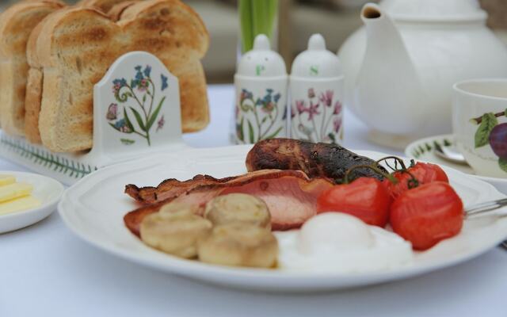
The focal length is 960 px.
* **closest to lens, the white salt shaker at (317, 94) or the roasted tomato at (358, 200):** The roasted tomato.
* **front-most of the grilled sausage, the sliced mushroom at (239, 246):** The sliced mushroom.
* **the white salt shaker at (317, 94) width across:** 4.3 cm.
* **larger_object the sliced mushroom at (239, 246) or the white salt shaker at (317, 94):** The white salt shaker.
